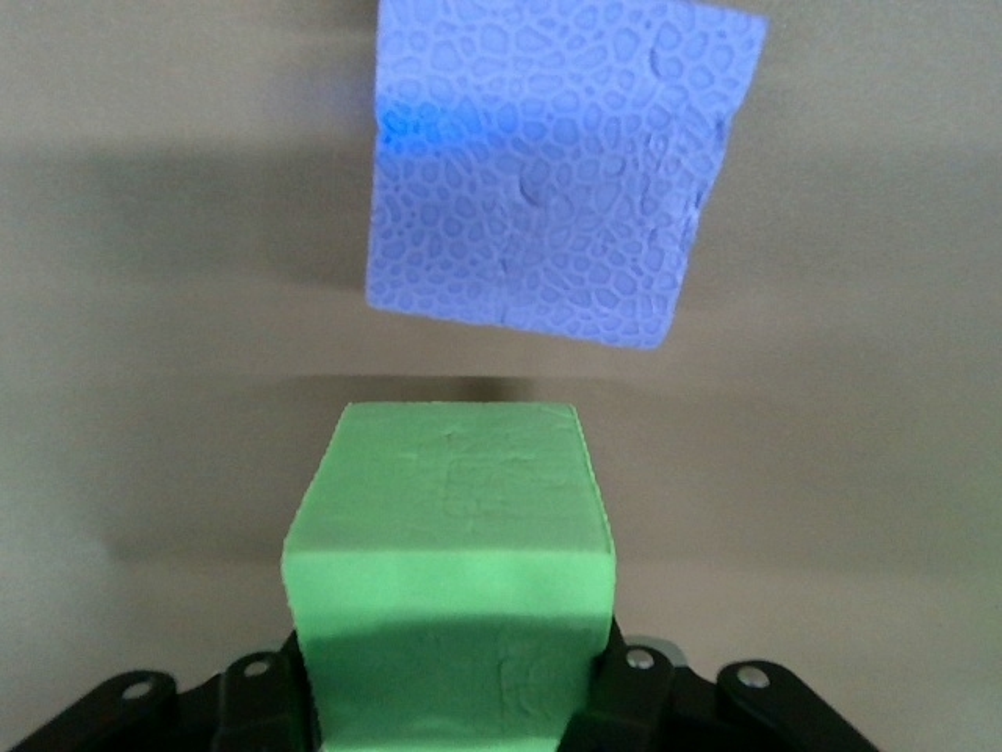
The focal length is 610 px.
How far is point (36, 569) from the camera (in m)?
0.230
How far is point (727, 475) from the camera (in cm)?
20.4
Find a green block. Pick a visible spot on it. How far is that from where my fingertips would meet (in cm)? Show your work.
Where the fingertips would meet: at (464, 599), depth ≈ 16.4 cm
Green block: at (450, 560), depth ≈ 10.0 cm
Forward = object depth - fingertip depth = 10.0 - 16.4 = -6.4 cm
Right of the fingertips ≈ 0.2 cm
Down from the fingertips ≈ -3.0 cm
Straight-line distance = √(forward² + right² + down²) = √((-6.4)² + 0.2² + (-3.0)²) = 7.1 cm
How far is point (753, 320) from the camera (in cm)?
17.7
